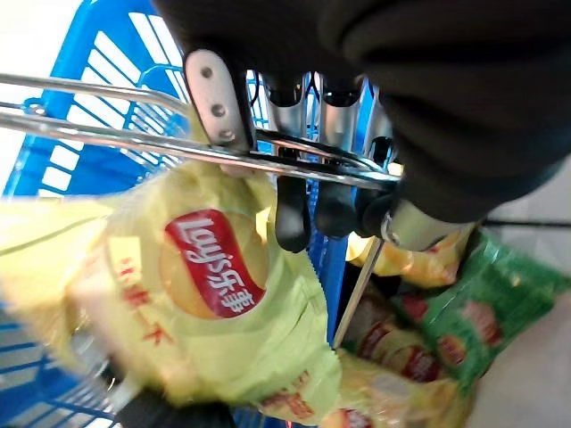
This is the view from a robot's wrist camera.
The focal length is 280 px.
Compute the depth of the spot at pixel column 243, row 350 in camera coordinates. 0.132 m.
Compute the depth of the spot at pixel column 86, row 281 in camera coordinates. 0.131 m.
Compute the depth of the spot at pixel column 408, row 204 in camera coordinates. 0.084 m.
Compute the depth of the spot at pixel column 30, row 166 in camera coordinates. 0.226 m.
Compute the depth of the spot at pixel column 307, row 296 in camera coordinates. 0.146 m.
Compute the depth of the spot at pixel column 351, row 170 in camera coordinates. 0.111 m.
Estimate depth: the spot at pixel column 411, row 340. 0.441 m.
